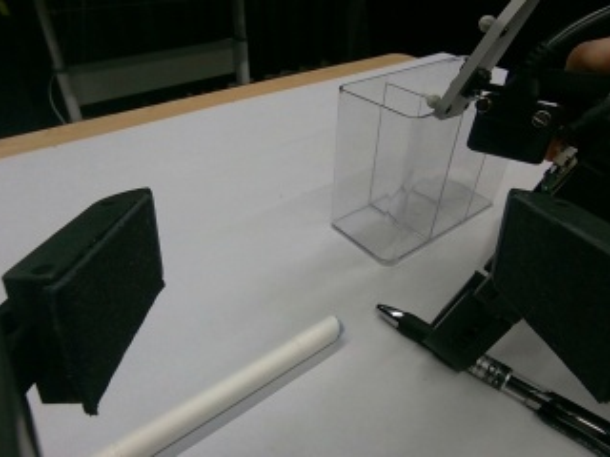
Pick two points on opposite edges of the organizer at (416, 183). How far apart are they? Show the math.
Real size ≈ 11.5 cm
Opposite edges: (370, 78), (437, 236)
Size in pixels = √((437 − 370)² + (236 − 78)²) = 172 px
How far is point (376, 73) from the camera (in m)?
0.59
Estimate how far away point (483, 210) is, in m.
0.32
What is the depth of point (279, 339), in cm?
22.3
